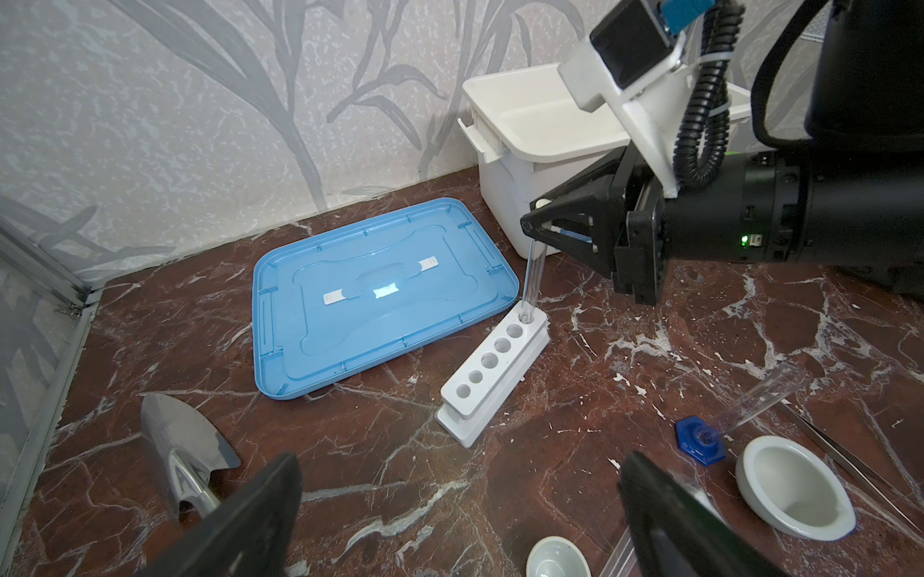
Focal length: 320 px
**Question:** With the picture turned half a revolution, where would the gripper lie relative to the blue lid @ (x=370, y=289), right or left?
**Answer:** Left

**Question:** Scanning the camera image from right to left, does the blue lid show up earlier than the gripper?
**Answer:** No

